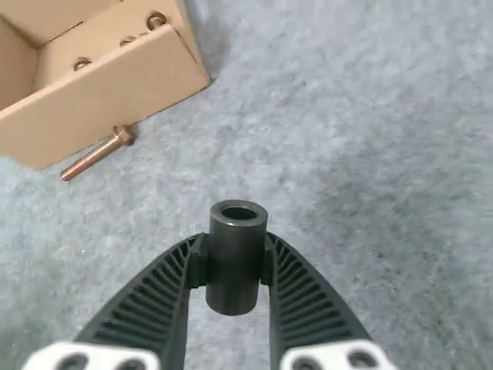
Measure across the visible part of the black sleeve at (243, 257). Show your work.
Real size ≈ 1.8 cm
Opposite edges: (211, 256), (263, 259)
Apparent size = sqrt((263 - 211)^2 + (259 - 256)^2) = 52 px
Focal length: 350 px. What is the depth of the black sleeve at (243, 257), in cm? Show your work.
Distance from the camera = focal length * real size / apparent size = 350 * 1.8 / 52 = 12.1 cm
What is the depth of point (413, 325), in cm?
19.1
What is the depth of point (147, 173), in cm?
28.8
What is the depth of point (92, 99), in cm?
27.7
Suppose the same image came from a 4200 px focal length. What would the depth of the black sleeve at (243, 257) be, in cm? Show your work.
Distance from the camera = focal length * real size / apparent size = 4200 * 1.8 / 52 = 145.4 cm
